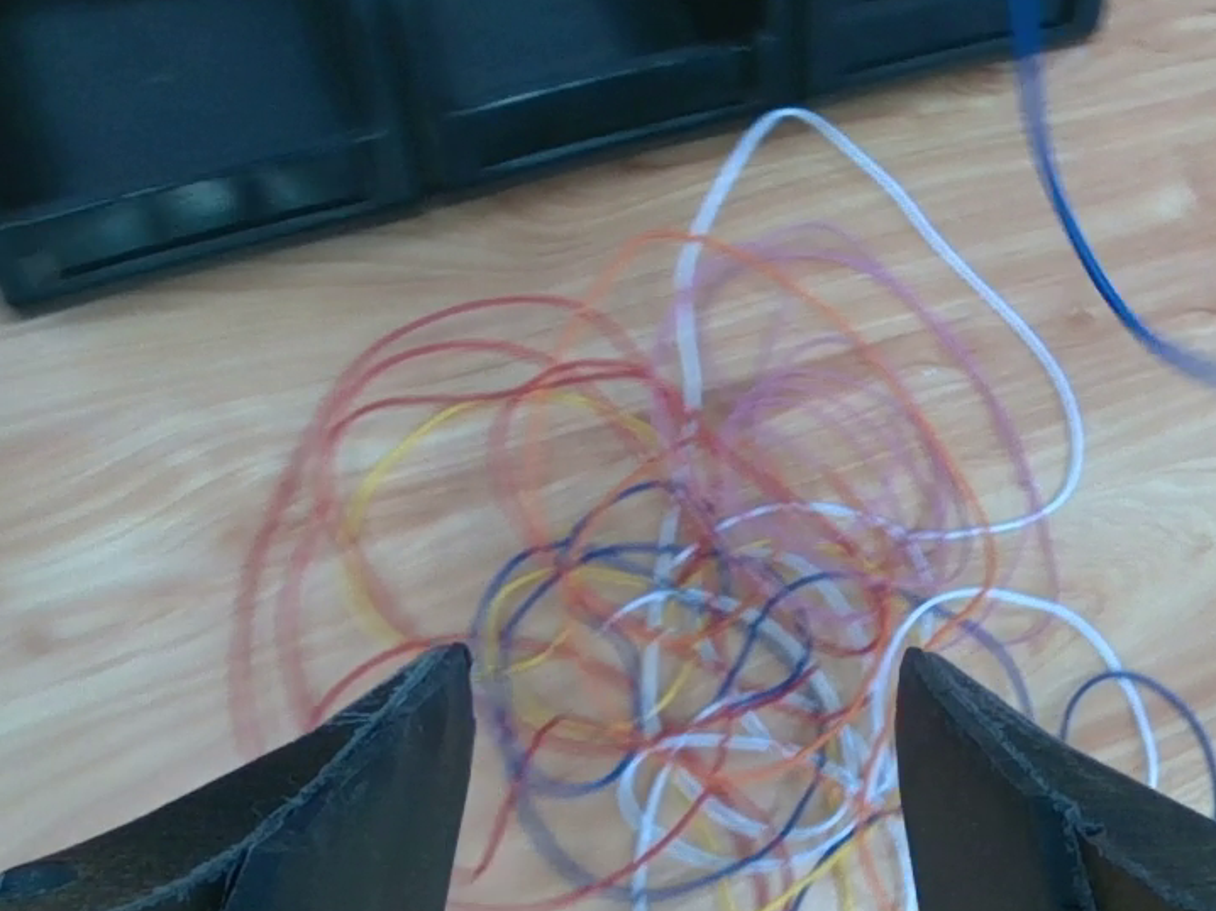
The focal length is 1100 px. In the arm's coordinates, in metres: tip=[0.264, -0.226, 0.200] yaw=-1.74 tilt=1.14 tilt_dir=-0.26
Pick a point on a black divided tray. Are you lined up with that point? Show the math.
Black divided tray: pixel (188, 92)
Where the gripper would land if lowered straight down: (572, 761)
Offset right in the picture ~ -0.130 m
Offset up in the picture ~ 0.205 m
Picture right, in the arm's axes = (cos(yaw), sin(yaw)) = (cos(-1.74), sin(-1.74)) = (-0.168, -0.986)
Picture up, in the arm's axes = (-sin(yaw), cos(yaw)) = (0.986, -0.168)
Move = offset right * picture right + offset up * picture up = -0.130 * (-0.168, -0.986) + 0.205 * (0.986, -0.168) = (0.224, 0.094) m
Target = tip + move = (0.264, -0.226) + (0.224, 0.094) = (0.488, -0.132) m
Distance to move = sqrt(0.224**2 + 0.094**2) = 0.243 m
Lined up (within 0.02 m)? 0.243 >= 0.02, so no
